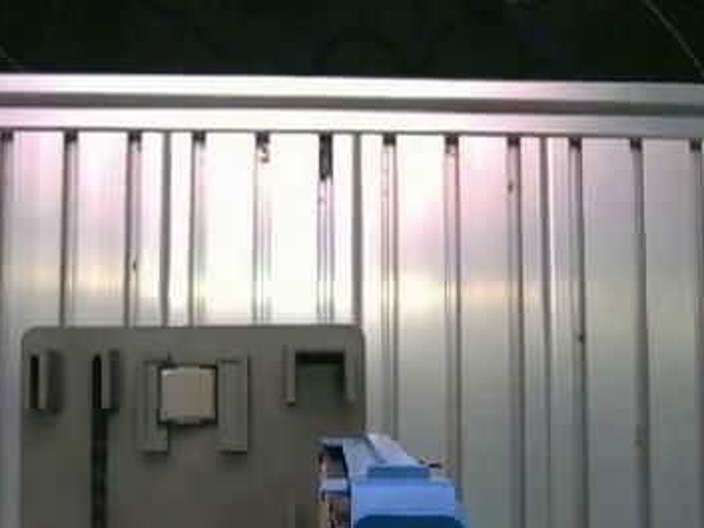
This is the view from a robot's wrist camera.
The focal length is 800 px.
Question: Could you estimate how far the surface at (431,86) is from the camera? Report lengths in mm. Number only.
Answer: 521

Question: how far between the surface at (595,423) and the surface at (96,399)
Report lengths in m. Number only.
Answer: 0.305

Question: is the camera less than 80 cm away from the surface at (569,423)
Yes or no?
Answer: Yes

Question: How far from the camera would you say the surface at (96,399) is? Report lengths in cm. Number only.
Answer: 45.3

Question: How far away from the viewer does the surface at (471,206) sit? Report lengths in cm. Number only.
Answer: 51.2

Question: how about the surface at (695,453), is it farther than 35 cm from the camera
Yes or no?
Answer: Yes

